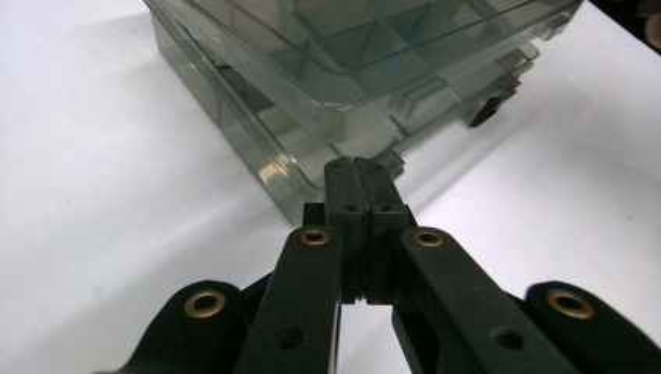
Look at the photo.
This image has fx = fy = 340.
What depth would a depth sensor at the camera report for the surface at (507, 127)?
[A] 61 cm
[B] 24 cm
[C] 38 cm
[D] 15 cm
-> [B] 24 cm
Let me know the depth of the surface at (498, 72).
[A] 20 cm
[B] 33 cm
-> [A] 20 cm
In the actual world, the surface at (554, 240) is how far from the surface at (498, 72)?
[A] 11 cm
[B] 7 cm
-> [A] 11 cm
